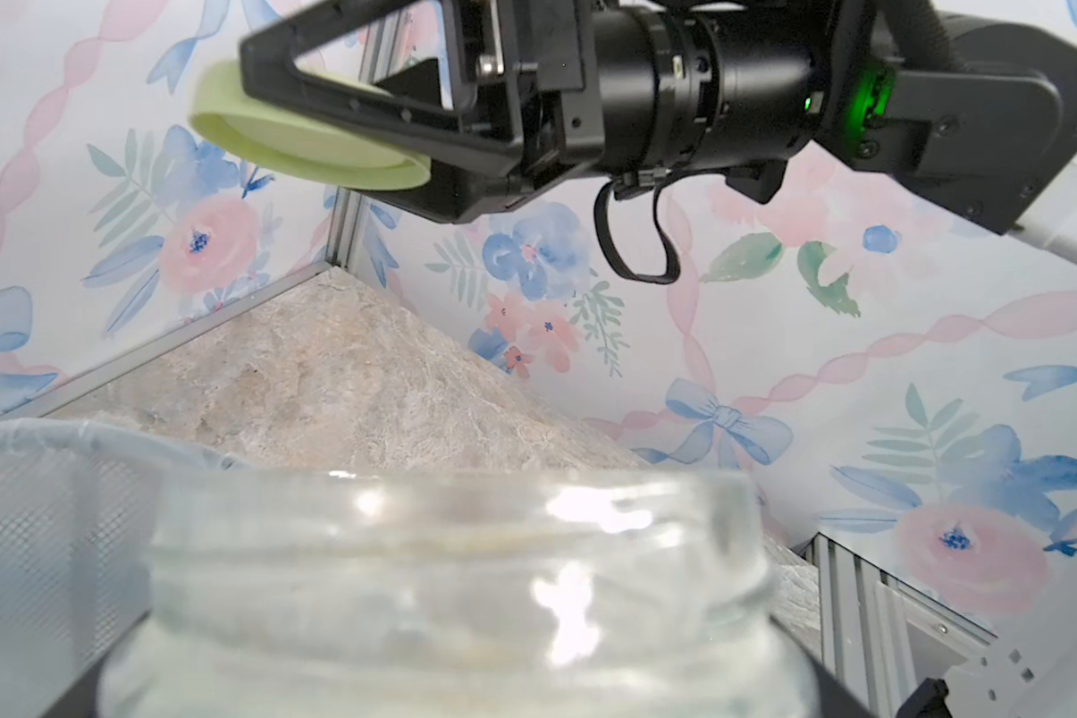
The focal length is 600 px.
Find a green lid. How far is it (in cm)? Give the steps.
Pixel: (257, 131)
Endpoints: (197, 90), (396, 189)
Size in the image = sqrt((396 - 197)^2 + (189 - 90)^2) = 222 px
Physical size ≈ 6.7 cm
Distance = focal length * physical size / size in the image = 600 * 6.7 / 222 = 18.1 cm
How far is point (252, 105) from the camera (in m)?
0.168
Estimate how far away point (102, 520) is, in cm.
23.5
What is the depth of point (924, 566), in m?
0.673
